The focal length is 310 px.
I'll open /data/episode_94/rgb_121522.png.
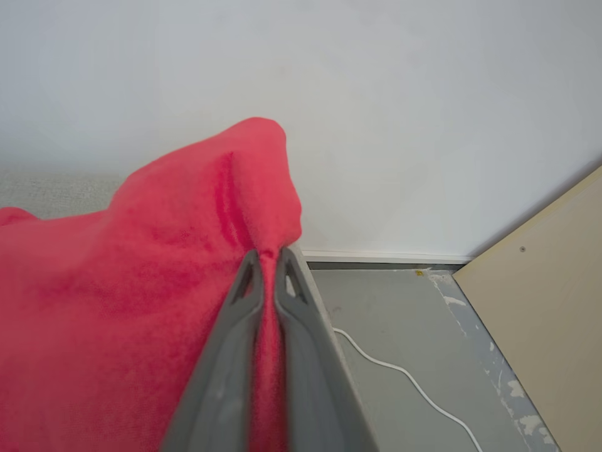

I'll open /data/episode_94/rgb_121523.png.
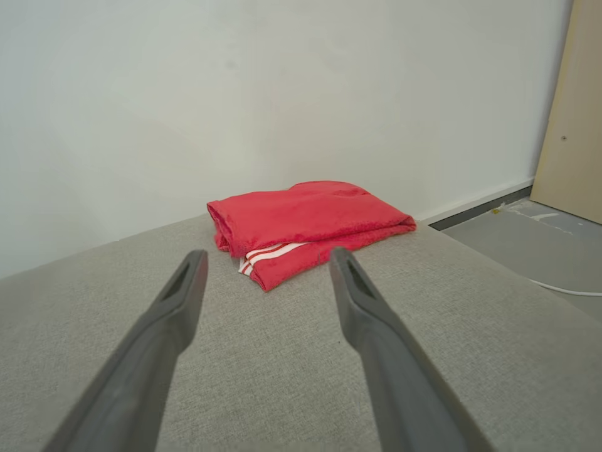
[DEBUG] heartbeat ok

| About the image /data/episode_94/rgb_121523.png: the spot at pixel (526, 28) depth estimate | 0.786m |
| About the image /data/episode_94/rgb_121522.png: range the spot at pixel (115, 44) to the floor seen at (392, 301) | 0.788m |
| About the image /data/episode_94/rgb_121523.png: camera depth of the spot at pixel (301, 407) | 0.197m |
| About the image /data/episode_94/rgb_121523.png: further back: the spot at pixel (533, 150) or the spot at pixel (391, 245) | the spot at pixel (533, 150) |
